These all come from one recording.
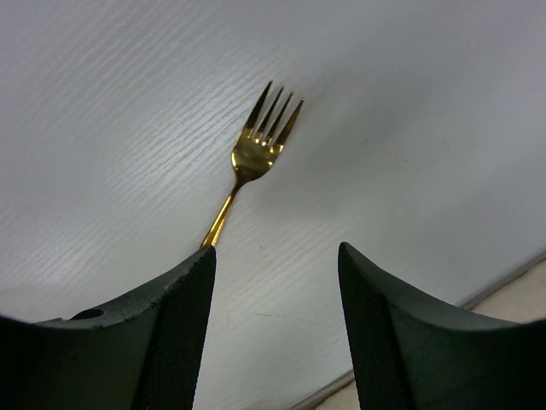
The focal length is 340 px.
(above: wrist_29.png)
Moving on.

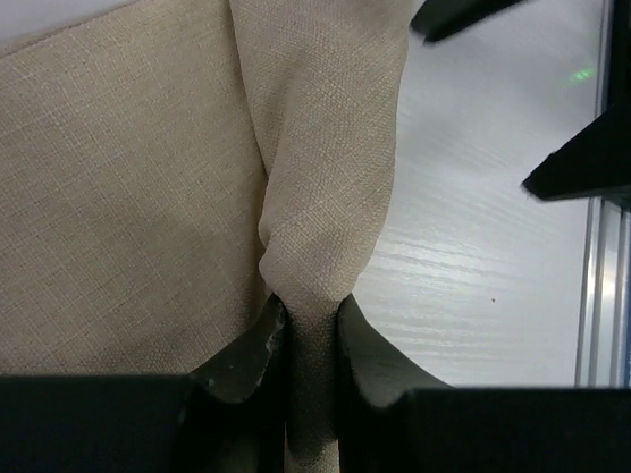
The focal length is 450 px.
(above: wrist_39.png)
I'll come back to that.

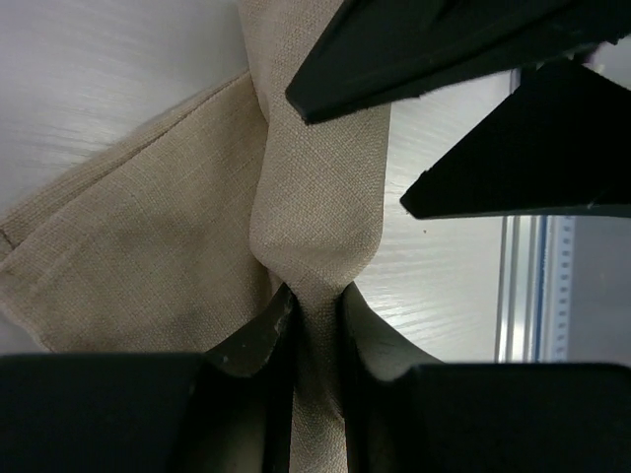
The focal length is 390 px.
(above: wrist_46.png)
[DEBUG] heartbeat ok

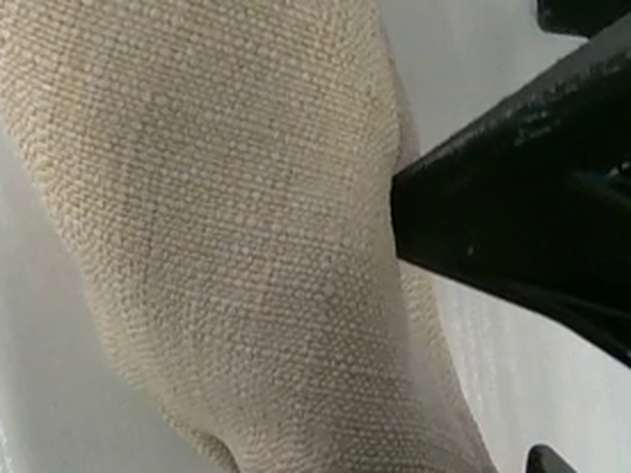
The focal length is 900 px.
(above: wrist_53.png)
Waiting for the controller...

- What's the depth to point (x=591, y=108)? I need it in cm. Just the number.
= 9.2
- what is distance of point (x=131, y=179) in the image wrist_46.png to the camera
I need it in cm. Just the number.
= 11.8
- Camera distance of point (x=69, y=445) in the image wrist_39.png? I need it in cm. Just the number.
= 3.1
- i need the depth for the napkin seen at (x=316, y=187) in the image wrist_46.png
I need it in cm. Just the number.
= 12.2
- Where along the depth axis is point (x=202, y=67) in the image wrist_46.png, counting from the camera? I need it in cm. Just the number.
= 13.2
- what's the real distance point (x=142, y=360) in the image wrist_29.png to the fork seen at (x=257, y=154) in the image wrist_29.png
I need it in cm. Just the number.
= 13.4
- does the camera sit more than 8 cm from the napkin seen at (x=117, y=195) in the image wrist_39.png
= yes
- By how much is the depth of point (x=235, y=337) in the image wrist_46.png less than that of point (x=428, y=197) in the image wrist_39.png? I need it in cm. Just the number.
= 10.9
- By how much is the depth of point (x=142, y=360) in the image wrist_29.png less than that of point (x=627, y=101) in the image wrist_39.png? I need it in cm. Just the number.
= 8.2
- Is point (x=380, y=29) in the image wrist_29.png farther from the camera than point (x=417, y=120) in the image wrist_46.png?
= no
